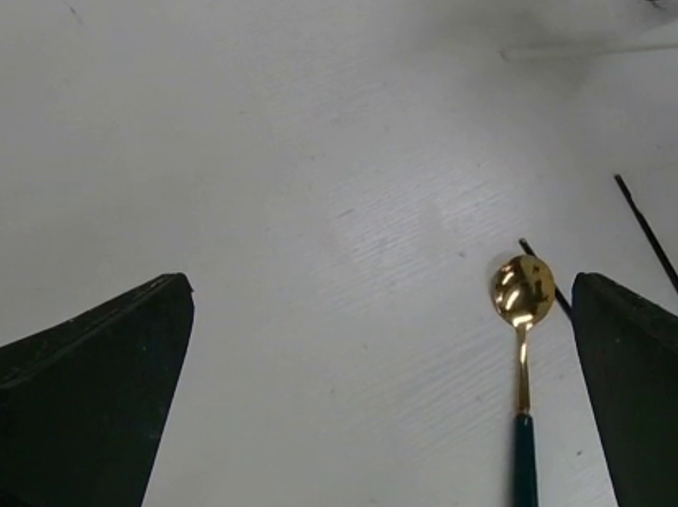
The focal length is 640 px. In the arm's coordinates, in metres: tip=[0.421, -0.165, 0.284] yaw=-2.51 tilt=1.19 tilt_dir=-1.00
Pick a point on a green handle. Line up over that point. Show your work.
Green handle: pixel (526, 496)
Spot straight below the gripper: (336, 369)
Offset right in the image ~ 0.118 m
Offset up in the image ~ -0.076 m
Image right, in the arm's axes = (cos(yaw), sin(yaw)) = (cos(-2.51), sin(-2.51)) = (-0.807, -0.590)
Image up, in the arm's axes = (-sin(yaw), cos(yaw)) = (0.590, -0.807)
Move = offset right * image right + offset up * image up = 0.118 * (-0.807, -0.590) + (-0.076) * (0.590, -0.807) = (-0.140, -0.008) m
New position = tip + move = (0.421, -0.165) + (-0.140, -0.008) = (0.281, -0.173) m
Distance to move = sqrt((-0.140)**2 + (-0.008)**2) = 0.140 m
Already lined up (within 0.02 m)? 0.140 >= 0.02, so no
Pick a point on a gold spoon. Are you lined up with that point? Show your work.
Gold spoon: pixel (522, 286)
Spot straight below the gripper: (336, 369)
Offset right in the image ~ 0.121 m
Offset up in the image ~ 0.053 m
Image right, in the arm's axes = (cos(yaw), sin(yaw)) = (cos(-2.51), sin(-2.51)) = (-0.807, -0.590)
Image up, in the arm's axes = (-sin(yaw), cos(yaw)) = (0.590, -0.807)
Move = offset right * image right + offset up * image up = 0.121 * (-0.807, -0.590) + 0.053 * (0.590, -0.807) = (-0.066, -0.114) m
New position = tip + move = (0.421, -0.165) + (-0.066, -0.114) = (0.355, -0.279) m
Distance to move = sqrt((-0.066)**2 + (-0.114)**2) = 0.132 m
Lined up (within 0.02 m)? 0.132 >= 0.02, so no
